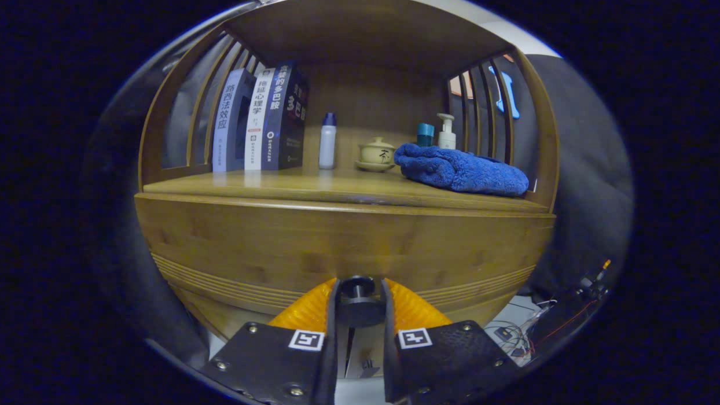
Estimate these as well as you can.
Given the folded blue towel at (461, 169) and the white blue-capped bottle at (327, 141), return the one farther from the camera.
It would be the white blue-capped bottle.
